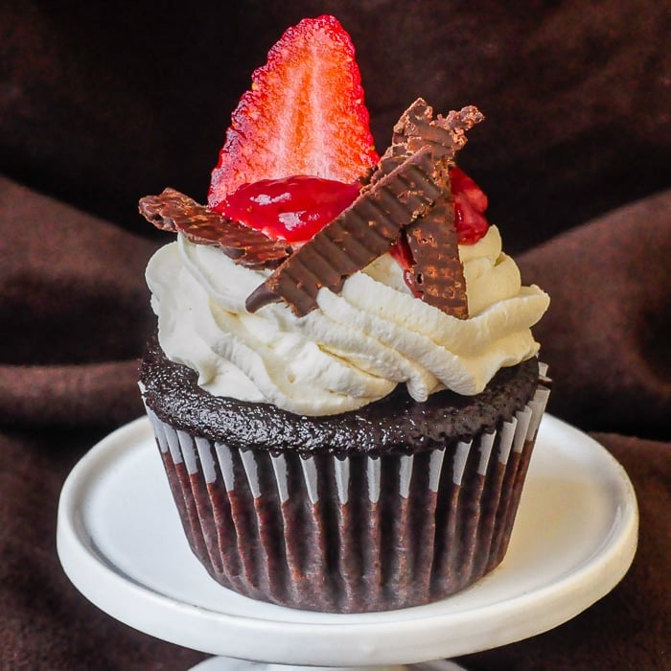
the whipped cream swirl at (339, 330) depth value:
0.242 m
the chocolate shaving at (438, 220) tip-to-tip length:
0.037 m
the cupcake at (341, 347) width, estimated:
0.070 m
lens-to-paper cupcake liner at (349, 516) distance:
0.253 m
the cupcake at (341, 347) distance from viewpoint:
0.244 m
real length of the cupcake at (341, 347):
0.104 m
